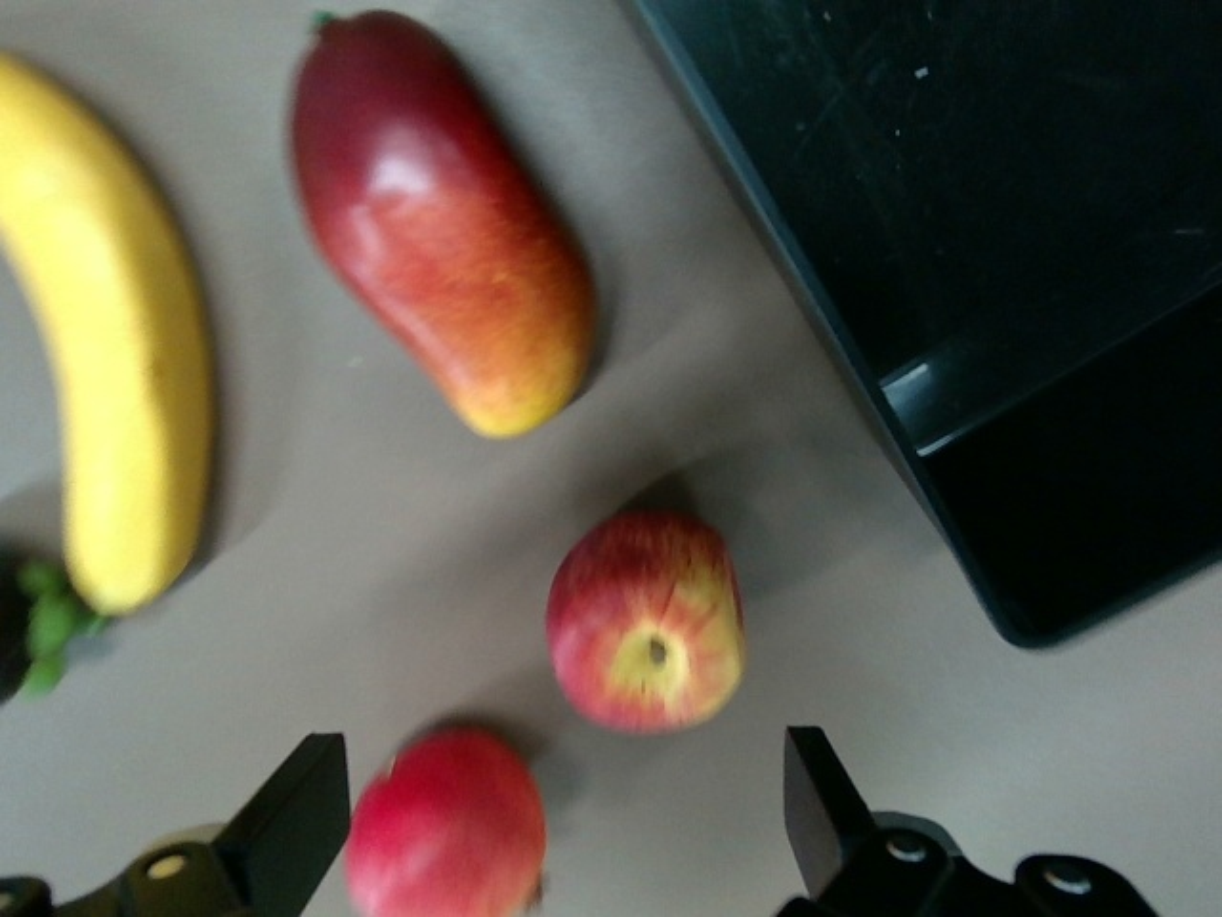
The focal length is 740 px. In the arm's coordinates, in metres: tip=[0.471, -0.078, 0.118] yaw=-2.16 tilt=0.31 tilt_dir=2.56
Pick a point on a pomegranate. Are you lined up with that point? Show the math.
Pomegranate: pixel (445, 849)
Going straight down, the gripper lands at: (583, 554)
Error right in the image ≈ -0.053 m
Error up in the image ≈ -0.109 m
Image right, in the arm's axes = (cos(yaw), sin(yaw)) = (cos(-2.16), sin(-2.16)) = (-0.556, -0.831)
Image up, in the arm's axes = (-sin(yaw), cos(yaw)) = (0.831, -0.556)
Move = error right × image right + error up × image up = -0.053 × (-0.556, -0.831) + (-0.109) × (0.831, -0.556) = (-0.061, 0.105) m
New position = tip + move = (0.471, -0.078) + (-0.061, 0.105) = (0.410, 0.027) m
Distance to move = √((-0.061)² + 0.105²) = 0.121 m
Lined up (within 0.02 m)? 0.121 ≥ 0.02, so no
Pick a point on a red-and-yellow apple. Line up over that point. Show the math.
Red-and-yellow apple: pixel (646, 621)
Going straight down, the gripper lands at: (583, 554)
Error right in the image ≈ 0.020 m
Error up in the image ≈ -0.013 m
Image right, in the arm's axes = (cos(yaw), sin(yaw)) = (cos(-2.16), sin(-2.16)) = (-0.556, -0.831)
Image up, in the arm's axes = (-sin(yaw), cos(yaw)) = (0.831, -0.556)
Move = error right × image right + error up × image up = 0.020 × (-0.556, -0.831) + (-0.013) × (0.831, -0.556) = (-0.022, -0.009) m
New position = tip + move = (0.471, -0.078) + (-0.022, -0.009) = (0.449, -0.087) m
Distance to move = √((-0.022)² + (-0.009)²) = 0.024 m
Lined up before moving (within 0.02 m)? 0.024 ≥ 0.02, so no
